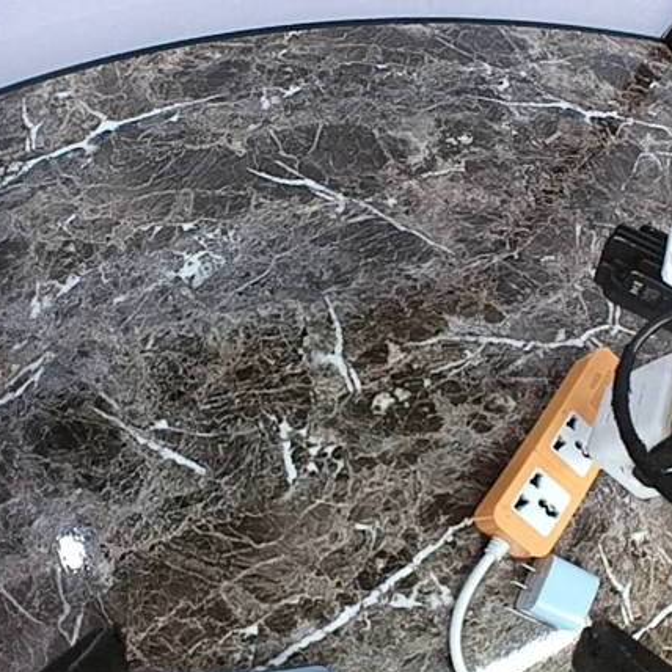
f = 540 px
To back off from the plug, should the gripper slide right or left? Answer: Left
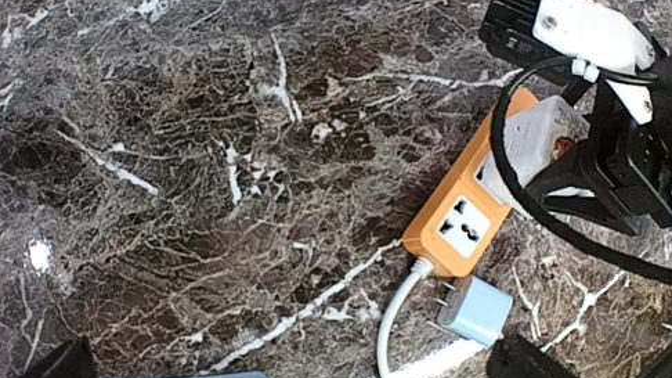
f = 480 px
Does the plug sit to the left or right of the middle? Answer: Right
